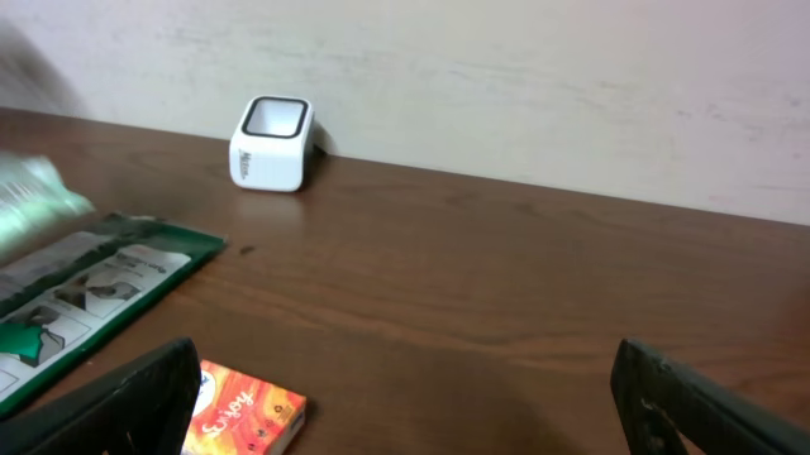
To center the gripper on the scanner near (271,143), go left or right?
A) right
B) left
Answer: B)
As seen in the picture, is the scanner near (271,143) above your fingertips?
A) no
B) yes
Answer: B)
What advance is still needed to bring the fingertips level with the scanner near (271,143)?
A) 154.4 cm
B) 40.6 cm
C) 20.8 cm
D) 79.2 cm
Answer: B)
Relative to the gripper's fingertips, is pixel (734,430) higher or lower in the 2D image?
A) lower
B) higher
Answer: A)
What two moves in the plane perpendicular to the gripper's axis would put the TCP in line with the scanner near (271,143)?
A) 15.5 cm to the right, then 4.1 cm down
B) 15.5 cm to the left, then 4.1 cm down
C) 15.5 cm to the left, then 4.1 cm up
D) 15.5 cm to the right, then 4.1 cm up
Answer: B)
